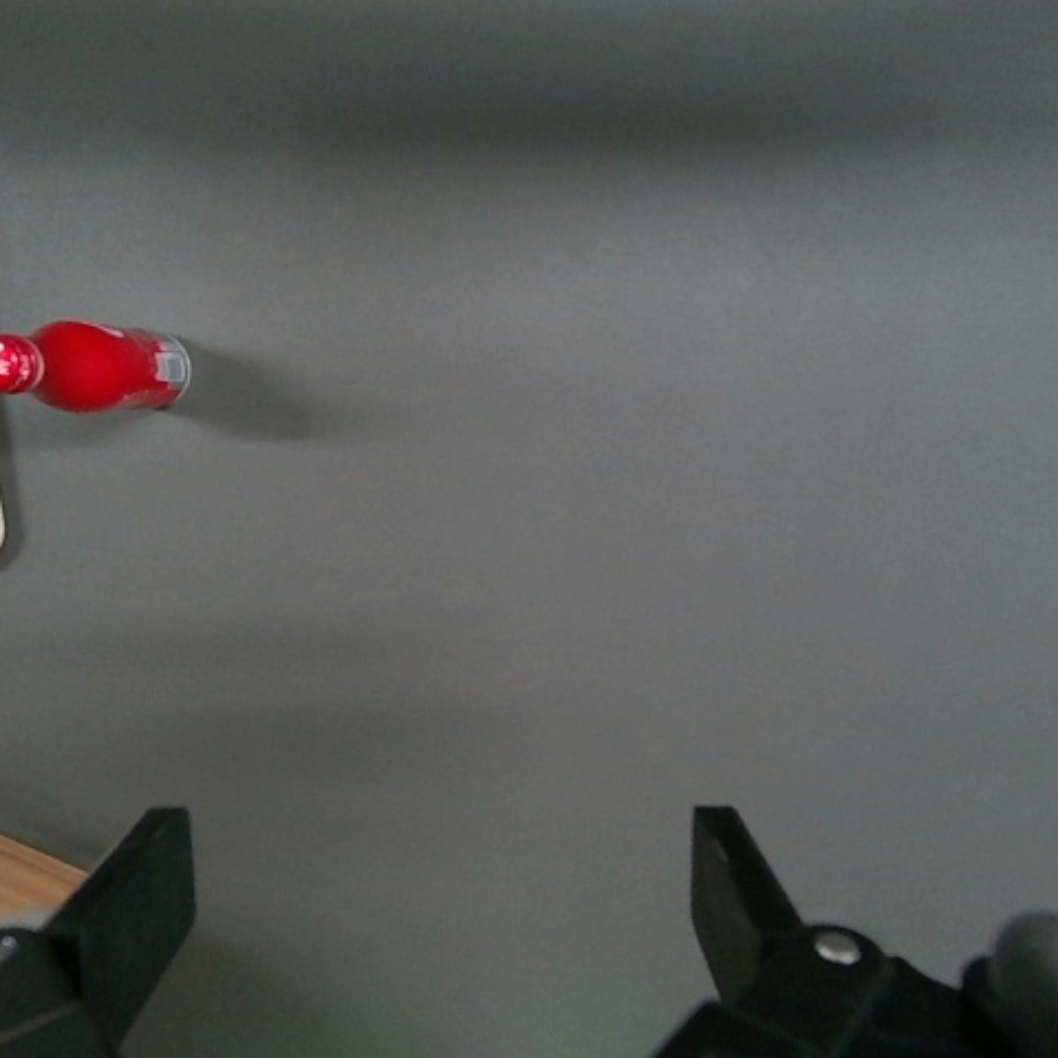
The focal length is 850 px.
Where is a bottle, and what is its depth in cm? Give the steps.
Position in the image: (76, 364)
Edge pixels: (78, 322), (78, 411)
Size in the image = 411 − 322 = 89 px
True size ≈ 4.6 cm
Distance from the camera = focal length × true size / size in the image = 850 × 4.6 / 89 = 43.9 cm
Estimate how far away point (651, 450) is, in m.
0.577
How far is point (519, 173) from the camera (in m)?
0.553
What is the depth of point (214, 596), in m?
0.590
